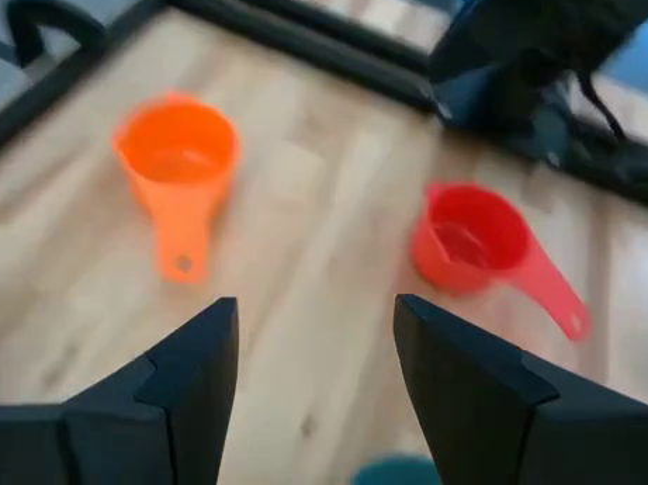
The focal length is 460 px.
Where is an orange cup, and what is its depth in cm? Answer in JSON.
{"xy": [177, 139], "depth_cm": 36.5}
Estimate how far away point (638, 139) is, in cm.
44.6
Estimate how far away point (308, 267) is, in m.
0.351
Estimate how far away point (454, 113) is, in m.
0.432
